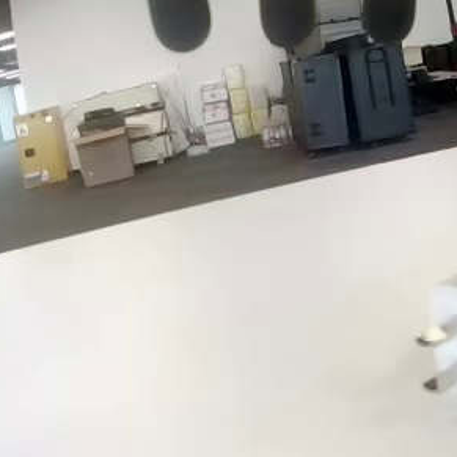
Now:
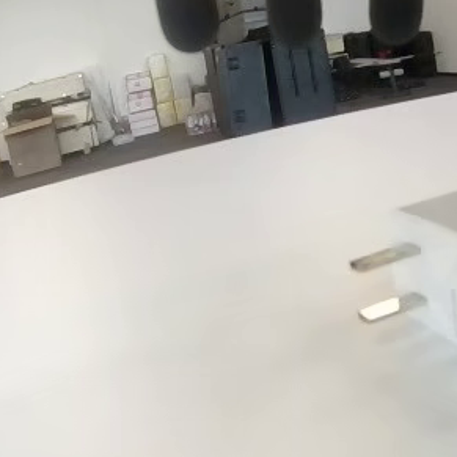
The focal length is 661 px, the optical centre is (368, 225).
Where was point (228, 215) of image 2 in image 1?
[239, 303]
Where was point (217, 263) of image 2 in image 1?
[206, 380]
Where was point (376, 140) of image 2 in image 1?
[424, 199]
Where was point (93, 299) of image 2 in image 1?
[67, 414]
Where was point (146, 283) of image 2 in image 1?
[124, 401]
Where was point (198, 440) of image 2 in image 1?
out of view
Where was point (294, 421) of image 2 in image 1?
out of view
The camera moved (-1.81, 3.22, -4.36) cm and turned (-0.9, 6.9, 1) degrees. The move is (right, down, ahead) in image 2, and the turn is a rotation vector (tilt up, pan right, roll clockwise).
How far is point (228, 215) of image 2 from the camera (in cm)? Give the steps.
Match in image 1: (239, 303)
Lens distortion: small
Without the rotation = (239, 303) rotated by (0.9, -6.9, -1) degrees = (156, 298)
Shift in y = 298 − 215 = 83 px
Pixels from centre = 298 − 225 = 73 px
Depth = (focal length × move down − pixels from centre × move ahead) ÷ shift = (661 × 3.22 − 73 × (-4.36)) ÷ 83 = (2128.42 − (-318.28)) ÷ 83 = 2446.7 ÷ 83 = 29.5 cm
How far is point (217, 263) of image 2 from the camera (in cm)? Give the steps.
Match in image 1: (206, 380)
Lens distortion: too large to triangulate
Depth ≈ 23.1 cm
